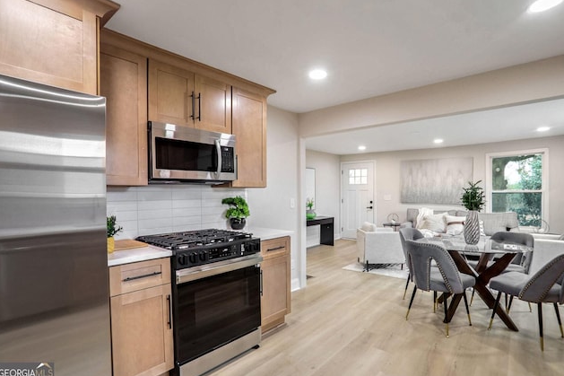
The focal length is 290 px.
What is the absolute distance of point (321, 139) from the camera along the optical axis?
581 cm

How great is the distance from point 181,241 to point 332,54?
1.86 meters

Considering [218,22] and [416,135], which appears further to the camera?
[416,135]

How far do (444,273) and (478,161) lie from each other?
16.0 feet

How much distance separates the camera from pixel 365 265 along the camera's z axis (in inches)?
199

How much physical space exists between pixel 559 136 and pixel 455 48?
518cm

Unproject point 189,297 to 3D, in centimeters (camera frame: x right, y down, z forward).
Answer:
(-64, 76, 203)

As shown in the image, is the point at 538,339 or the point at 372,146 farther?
the point at 372,146

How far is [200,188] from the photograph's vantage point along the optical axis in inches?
114

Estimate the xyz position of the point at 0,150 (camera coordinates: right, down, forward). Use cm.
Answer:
(-121, -16, 127)

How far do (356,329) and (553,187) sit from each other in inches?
215

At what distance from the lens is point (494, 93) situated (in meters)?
2.62

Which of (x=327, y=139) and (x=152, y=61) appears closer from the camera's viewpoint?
(x=152, y=61)

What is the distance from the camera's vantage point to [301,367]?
221 cm

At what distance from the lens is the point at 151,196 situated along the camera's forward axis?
2.55 m

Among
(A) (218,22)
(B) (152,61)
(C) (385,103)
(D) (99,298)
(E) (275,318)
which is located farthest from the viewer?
(C) (385,103)

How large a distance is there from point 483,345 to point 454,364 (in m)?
0.49

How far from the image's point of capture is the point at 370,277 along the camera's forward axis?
14.8ft

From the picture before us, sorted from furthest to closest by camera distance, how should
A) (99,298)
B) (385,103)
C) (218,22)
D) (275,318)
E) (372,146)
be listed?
(372,146)
(385,103)
(275,318)
(218,22)
(99,298)

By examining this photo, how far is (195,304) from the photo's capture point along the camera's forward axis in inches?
81.2

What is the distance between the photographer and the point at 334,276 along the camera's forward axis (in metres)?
4.54

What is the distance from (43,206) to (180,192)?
4.54 ft

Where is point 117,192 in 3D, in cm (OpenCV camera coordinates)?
(-132, 4, 234)
